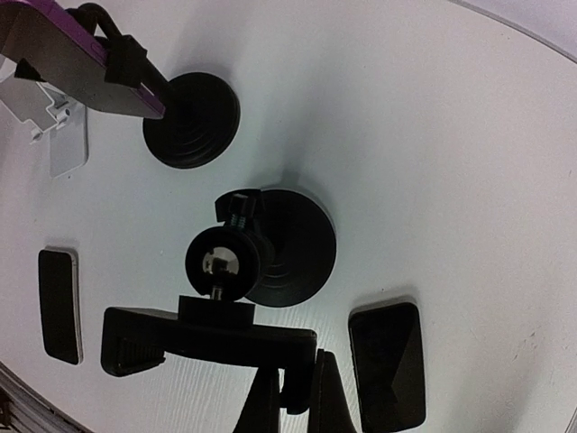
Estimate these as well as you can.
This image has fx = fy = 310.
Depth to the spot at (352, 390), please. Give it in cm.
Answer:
I'd say 27.9 cm.
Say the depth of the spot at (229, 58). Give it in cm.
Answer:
I'd say 32.8 cm.
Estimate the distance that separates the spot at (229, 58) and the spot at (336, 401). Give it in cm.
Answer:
roughly 35.8 cm
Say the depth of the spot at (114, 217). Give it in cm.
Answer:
That's 32.2 cm.
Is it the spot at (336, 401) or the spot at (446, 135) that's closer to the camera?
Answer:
The spot at (336, 401) is closest.
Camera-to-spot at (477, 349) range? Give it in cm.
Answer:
The camera is 26.9 cm from the spot at (477, 349).
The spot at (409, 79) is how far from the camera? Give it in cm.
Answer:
Roughly 30.5 cm from the viewpoint.
